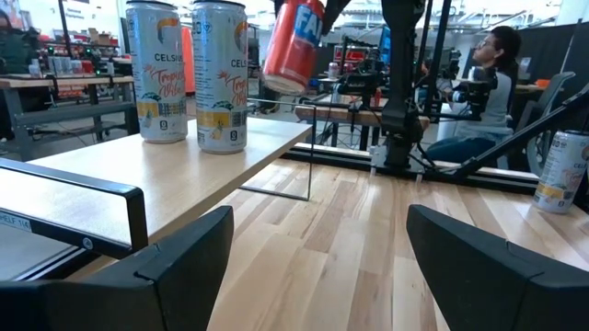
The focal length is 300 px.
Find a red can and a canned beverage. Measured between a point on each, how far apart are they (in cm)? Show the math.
Red can: pixel (289, 65), depth: about 38.6 cm
Canned beverage: pixel (565, 165), depth: about 52.9 cm
Difference in the image plane: about 50.9 cm
Depth difference = 52.9 - 38.6 = 14.3 cm
Distance = sqrt(difference in the image plane^2 + depth difference^2) = sqrt(50.9^2 + 14.3^2) = 52.9 cm
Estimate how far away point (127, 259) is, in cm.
6.6
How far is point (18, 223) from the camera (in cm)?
18.7
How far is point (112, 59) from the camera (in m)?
3.364
